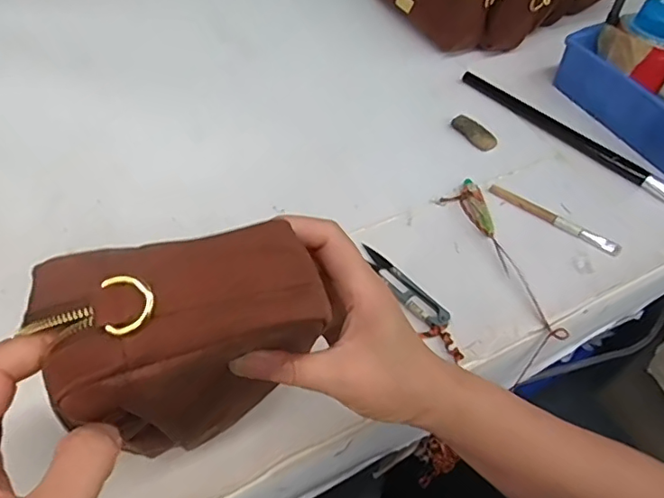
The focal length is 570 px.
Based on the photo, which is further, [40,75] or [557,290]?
[40,75]

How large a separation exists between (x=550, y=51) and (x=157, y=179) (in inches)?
20.52

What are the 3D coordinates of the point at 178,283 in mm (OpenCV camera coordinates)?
(-61, 14, 228)

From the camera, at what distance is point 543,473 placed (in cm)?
33.0

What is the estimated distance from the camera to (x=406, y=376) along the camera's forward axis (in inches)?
11.68

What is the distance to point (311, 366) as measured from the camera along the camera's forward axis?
0.966ft

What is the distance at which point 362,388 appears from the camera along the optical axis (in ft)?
0.962

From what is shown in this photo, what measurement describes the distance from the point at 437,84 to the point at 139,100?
334mm

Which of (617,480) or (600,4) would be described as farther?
(600,4)

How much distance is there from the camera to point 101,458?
0.217m

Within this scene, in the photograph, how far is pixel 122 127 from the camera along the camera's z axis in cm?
57.8

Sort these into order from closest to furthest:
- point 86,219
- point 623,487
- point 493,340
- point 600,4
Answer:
point 623,487 < point 493,340 < point 86,219 < point 600,4

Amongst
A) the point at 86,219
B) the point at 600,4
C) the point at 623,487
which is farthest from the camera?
the point at 600,4

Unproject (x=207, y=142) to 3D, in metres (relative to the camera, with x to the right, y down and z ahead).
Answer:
(-0.126, -0.107, 0.576)

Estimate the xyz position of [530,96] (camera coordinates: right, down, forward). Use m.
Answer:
(0.226, -0.173, 0.636)

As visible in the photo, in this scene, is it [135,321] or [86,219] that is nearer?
[135,321]

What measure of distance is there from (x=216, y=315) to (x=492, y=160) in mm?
427

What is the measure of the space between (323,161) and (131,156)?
7.33 inches

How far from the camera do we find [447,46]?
2.357 ft

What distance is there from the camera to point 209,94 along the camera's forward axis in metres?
0.626

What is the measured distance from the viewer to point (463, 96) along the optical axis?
0.650 metres

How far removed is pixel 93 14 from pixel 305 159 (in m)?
0.356

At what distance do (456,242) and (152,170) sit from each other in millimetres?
295
